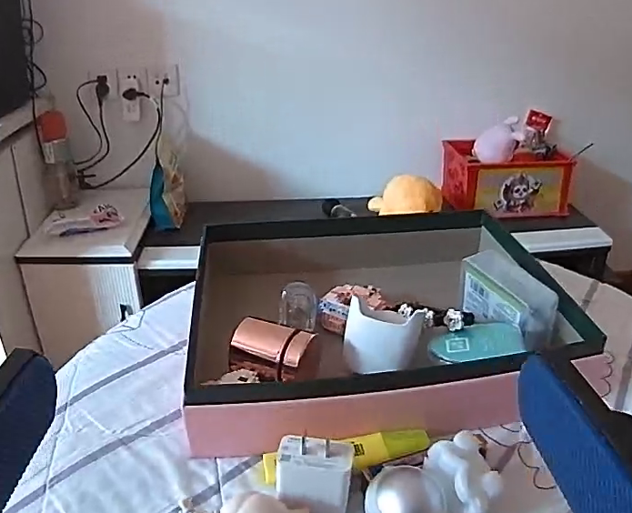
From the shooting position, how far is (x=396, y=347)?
1.259 feet

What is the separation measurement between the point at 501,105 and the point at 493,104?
1.05 inches

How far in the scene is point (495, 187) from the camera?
1402mm

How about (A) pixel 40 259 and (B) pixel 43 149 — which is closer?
(A) pixel 40 259

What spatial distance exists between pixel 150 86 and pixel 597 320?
129.0 centimetres

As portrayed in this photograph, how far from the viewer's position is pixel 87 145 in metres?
1.441

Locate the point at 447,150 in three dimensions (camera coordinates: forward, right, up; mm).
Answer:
(1501, 366, 287)

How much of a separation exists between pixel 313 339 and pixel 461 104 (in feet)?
4.262

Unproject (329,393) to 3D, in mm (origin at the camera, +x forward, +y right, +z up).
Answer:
(327, 9, -82)

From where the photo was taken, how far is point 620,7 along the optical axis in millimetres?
1422

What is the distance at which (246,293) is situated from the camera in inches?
20.17

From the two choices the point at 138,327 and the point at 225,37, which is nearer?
the point at 138,327

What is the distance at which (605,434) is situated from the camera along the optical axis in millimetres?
81

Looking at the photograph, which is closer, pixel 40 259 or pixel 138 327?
pixel 138 327

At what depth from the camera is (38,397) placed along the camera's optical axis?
0.317 ft

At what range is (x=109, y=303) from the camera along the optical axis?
125.1cm

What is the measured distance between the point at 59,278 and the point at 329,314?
975 mm

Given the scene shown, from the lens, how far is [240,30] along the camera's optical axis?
1375 millimetres

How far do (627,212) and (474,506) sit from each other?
1783 mm

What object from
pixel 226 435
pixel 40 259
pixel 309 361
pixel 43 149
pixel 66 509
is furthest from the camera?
pixel 43 149

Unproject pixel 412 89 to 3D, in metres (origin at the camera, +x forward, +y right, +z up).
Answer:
(1.483, 0.270, 0.455)

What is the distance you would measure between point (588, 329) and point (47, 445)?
0.380 m

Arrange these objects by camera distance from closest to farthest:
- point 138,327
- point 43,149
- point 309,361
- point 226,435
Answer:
point 226,435
point 309,361
point 138,327
point 43,149
